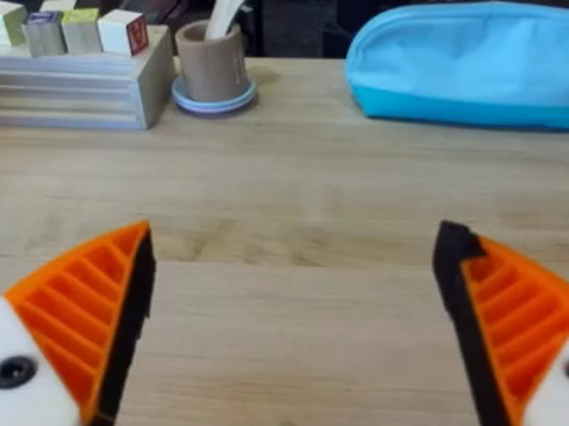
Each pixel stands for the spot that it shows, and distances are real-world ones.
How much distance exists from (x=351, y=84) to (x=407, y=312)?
25.2cm

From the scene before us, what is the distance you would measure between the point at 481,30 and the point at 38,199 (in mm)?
381

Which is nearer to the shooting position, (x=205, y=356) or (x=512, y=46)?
(x=205, y=356)

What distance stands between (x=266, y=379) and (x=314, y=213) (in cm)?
14.6

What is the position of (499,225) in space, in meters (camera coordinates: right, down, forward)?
(0.154, 0.009, 0.429)

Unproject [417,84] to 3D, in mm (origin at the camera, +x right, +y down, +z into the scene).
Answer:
(115, -112, 519)

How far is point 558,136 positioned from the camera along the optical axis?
516mm

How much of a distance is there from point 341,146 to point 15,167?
0.887 ft

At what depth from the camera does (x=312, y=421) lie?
0.312 metres

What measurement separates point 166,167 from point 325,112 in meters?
0.159

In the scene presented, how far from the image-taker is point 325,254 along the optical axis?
0.408 meters

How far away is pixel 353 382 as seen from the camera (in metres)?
0.330

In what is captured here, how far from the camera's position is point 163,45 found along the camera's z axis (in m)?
0.565

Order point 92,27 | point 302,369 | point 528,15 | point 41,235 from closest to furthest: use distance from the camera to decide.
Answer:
point 302,369
point 41,235
point 528,15
point 92,27

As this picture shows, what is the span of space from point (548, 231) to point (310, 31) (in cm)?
252.8

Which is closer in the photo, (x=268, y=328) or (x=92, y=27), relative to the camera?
(x=268, y=328)

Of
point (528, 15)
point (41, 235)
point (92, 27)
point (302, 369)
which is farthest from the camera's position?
point (92, 27)

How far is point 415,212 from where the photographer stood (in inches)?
17.39

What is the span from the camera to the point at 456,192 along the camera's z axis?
0.458 meters

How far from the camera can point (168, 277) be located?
0.394m

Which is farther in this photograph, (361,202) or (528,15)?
(528,15)

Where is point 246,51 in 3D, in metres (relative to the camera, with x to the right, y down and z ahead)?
(-0.162, -0.698, 2.585)

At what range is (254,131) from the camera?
1.738ft
